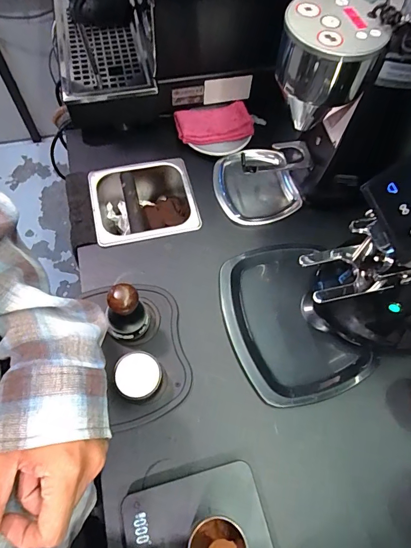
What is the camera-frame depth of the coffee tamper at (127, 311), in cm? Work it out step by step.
Opposite edges: (127, 283), (127, 340)
Physical size across the view ~ 7.8 cm
Size in the image = 340 - 283 = 57 px
Focal length ~ 380 px
Distance from the camera = focal length * physical size / size in the image = 380 * 7.8 / 57 = 52.0 cm
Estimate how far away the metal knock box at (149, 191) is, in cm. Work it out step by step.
Opposite edges: (92, 211), (193, 193)
Physical size across the view ~ 19.0 cm
Size in the image = sqrt((193 - 92)**2 + (211 - 193)**2) = 103 px
Distance from the camera = focal length * physical size / size in the image = 380 * 19.0 / 103 = 70.1 cm
